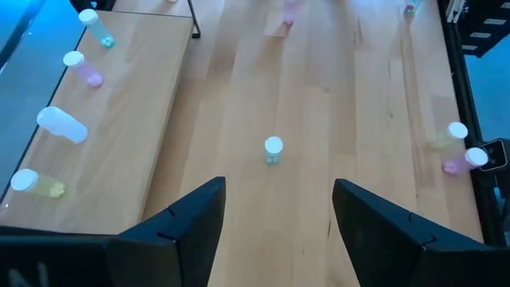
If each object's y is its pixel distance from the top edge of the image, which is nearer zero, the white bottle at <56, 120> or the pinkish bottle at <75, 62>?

The pinkish bottle.

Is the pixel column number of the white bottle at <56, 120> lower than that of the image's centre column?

Yes.

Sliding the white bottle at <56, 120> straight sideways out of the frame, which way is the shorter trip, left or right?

Left.

